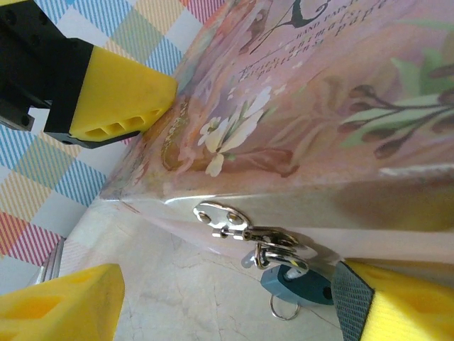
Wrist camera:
What horizontal direction, left or right, takes the silvery hasp at (223, 217) to the padlock at (298, 288) in this picture?
Answer:
Right.
Should the gripper be moved down or up in the picture so that it moves toward the silvery hasp at (223, 217)?
Answer:
Up.
The silvery hasp at (223, 217) doesn't move. Which direction in the frame, up or down, does the padlock at (298, 288) have to travel to reach it?
Answer:
Up.
